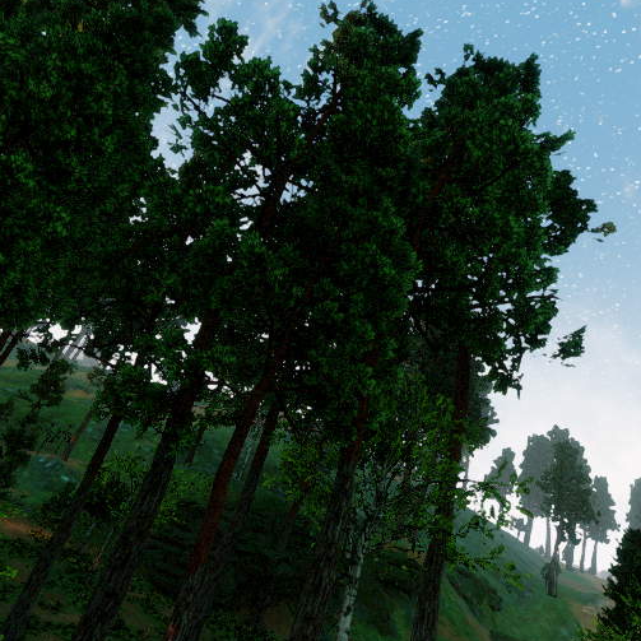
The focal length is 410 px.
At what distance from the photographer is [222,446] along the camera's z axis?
6203cm

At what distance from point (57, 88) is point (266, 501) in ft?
117

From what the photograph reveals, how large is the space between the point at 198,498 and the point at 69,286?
2393 cm

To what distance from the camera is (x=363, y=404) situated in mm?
18893

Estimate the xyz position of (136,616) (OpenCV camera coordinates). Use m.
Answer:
(-9.82, 15.61, 22.02)

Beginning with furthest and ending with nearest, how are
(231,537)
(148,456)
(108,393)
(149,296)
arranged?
(148,456) > (231,537) > (108,393) > (149,296)

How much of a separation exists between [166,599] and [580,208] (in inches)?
1578

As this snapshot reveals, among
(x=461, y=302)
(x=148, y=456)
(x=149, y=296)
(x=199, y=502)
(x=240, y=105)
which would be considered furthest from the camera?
(x=148, y=456)

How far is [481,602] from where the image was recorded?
5336 centimetres

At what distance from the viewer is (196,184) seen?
851 inches

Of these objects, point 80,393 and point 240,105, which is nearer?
point 240,105

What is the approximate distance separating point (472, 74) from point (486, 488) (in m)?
24.7

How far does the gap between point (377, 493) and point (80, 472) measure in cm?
3210

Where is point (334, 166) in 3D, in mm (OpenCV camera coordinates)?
(615, -7304, 18840)

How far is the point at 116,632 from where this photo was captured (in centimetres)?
1886

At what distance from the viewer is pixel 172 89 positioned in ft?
54.2

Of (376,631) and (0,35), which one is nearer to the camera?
(0,35)

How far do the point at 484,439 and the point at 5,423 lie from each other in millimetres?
65502

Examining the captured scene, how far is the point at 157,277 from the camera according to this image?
14.4 meters

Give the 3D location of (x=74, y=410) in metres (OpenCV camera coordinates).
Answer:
(-35.61, 12.88, 57.54)

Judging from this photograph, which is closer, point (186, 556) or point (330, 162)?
point (330, 162)

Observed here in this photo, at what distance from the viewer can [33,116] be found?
11612 mm

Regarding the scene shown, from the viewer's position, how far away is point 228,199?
15358 millimetres
